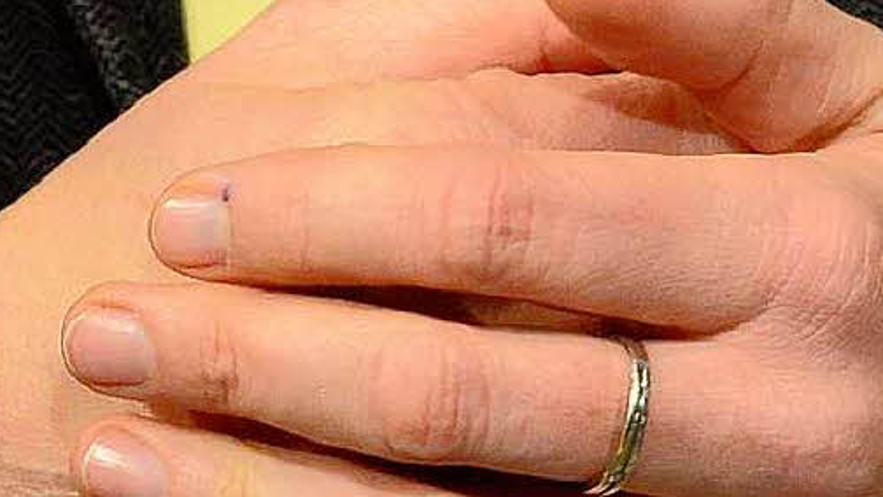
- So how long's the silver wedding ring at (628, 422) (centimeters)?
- 2 cm
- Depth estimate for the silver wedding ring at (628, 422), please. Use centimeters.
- 41 cm
